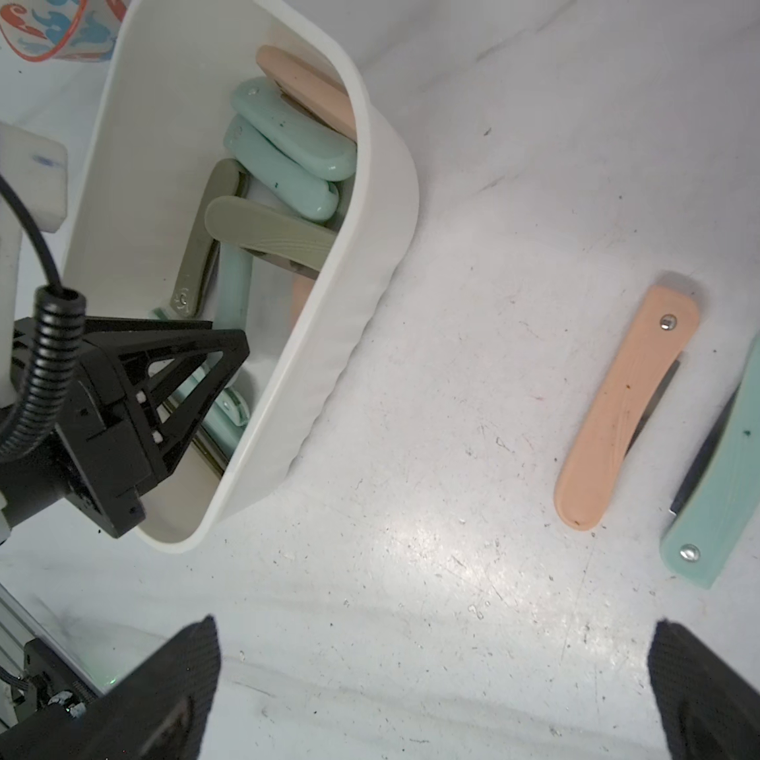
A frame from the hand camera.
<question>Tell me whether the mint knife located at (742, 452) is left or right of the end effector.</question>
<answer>right</answer>
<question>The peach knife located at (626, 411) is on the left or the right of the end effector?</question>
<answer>right</answer>
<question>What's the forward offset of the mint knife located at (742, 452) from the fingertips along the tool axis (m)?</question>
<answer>0.075 m</answer>
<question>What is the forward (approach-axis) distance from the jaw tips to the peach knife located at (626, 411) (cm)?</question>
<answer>9.5 cm</answer>
